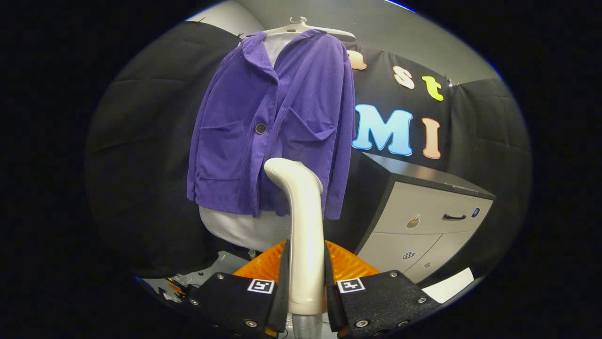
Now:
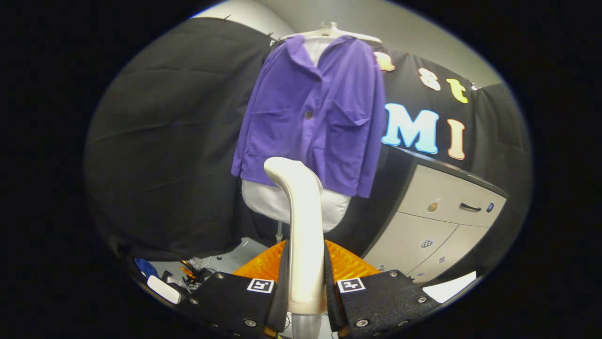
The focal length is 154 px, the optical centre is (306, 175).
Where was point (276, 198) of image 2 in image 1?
[235, 226]
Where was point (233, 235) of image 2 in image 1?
[209, 249]
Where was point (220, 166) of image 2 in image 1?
[182, 185]
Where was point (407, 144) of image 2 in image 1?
[379, 147]
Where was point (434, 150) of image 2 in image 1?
[409, 152]
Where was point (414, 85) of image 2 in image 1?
[387, 85]
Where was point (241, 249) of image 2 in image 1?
[220, 263]
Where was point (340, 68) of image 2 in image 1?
[301, 68]
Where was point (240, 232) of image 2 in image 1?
[215, 246]
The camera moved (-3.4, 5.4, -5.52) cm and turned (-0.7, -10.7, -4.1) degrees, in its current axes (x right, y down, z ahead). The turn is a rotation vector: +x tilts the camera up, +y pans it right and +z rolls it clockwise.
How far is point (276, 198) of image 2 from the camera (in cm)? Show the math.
Same point in image 1: (235, 226)
Lens distortion: too large to triangulate
Depth ≈ 41.6 cm
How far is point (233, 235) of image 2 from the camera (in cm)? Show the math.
Same point in image 1: (209, 249)
Lens distortion: too large to triangulate
Depth ≈ 112.0 cm
